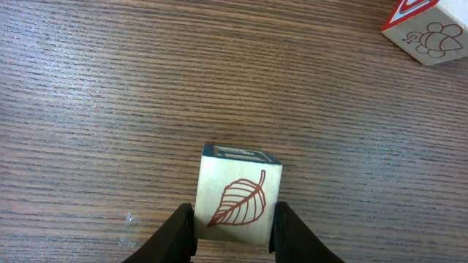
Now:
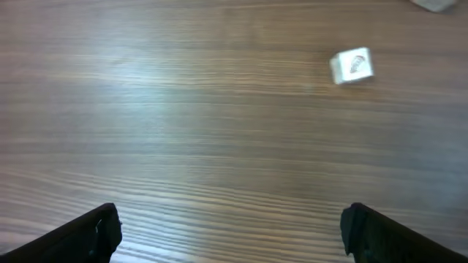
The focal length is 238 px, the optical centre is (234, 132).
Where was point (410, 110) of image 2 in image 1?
out of view
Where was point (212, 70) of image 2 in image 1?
out of view
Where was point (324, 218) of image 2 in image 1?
out of view
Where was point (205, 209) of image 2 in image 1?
out of view
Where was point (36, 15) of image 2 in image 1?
out of view
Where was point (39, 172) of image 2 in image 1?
out of view
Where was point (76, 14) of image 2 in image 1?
out of view
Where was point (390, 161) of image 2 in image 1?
out of view
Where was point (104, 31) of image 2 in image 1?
out of view
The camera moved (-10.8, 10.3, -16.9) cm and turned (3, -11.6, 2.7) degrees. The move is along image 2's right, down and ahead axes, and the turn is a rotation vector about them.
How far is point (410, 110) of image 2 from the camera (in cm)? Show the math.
Match in image 1: out of view, so can't triangulate
Depth by eye: about 27.6 cm
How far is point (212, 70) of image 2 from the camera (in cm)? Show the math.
Match in image 1: out of view, so can't triangulate
Depth by eye: about 29.8 cm
